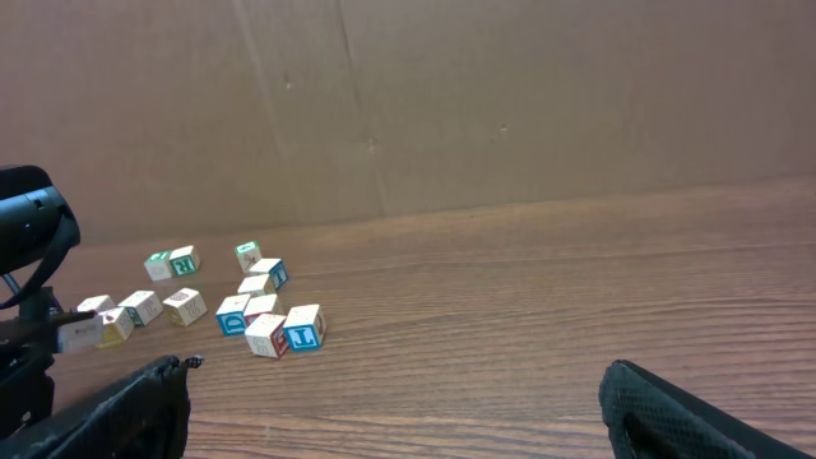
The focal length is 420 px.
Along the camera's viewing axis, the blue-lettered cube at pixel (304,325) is 0.385m out.
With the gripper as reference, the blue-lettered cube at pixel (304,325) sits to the left.
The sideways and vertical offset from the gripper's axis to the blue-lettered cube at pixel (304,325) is 0.095m left and 0.171m down.
